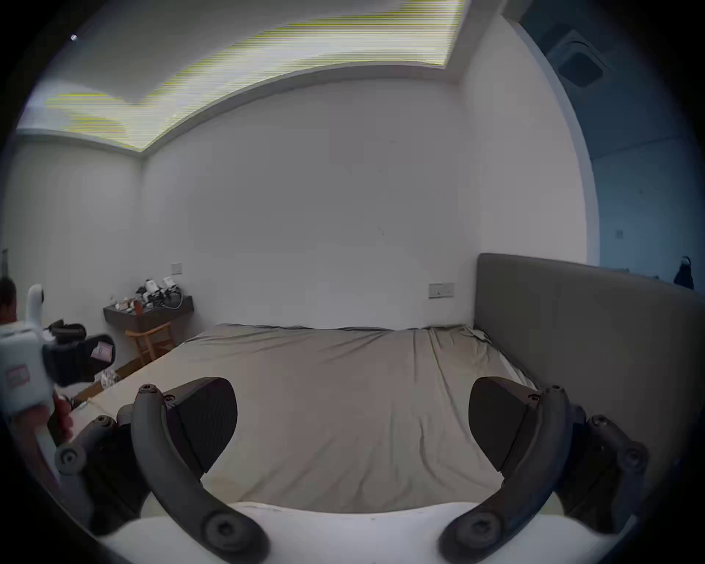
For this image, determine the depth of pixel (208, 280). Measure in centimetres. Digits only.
144.1
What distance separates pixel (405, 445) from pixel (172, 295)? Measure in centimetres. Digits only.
197.3
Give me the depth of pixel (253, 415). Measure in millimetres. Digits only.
595
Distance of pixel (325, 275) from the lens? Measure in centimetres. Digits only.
134.8
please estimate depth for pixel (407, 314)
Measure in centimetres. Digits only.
134.5
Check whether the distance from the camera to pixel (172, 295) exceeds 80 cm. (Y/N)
Y
